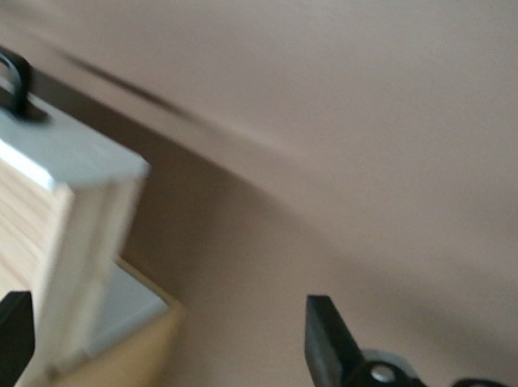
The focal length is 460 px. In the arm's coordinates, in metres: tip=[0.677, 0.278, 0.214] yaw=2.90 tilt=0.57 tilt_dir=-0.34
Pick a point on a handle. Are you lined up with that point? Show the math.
Handle: at (22, 74)
Spot straight below the gripper: (339, 199)
Offset right in the image: about -0.187 m
Offset up in the image: about 0.093 m
Image right, in the arm's axes = (cos(yaw), sin(yaw)) = (cos(2.90), sin(2.90)) = (-0.971, 0.239)
Image up, in the arm's axes = (-sin(yaw), cos(yaw)) = (-0.239, -0.971)
Move = offset right * image right + offset up * image up = -0.187 * (-0.971, 0.239) + 0.093 * (-0.239, -0.971) = (0.159, -0.135) m
Goal = tip + move = (0.677, 0.278) + (0.159, -0.135) = (0.836, 0.143) m
Distance to move = sqrt(0.159^2 + (-0.135)^2) = 0.209 m
Lined up (within 0.02 m)? 0.209 >= 0.02, so no
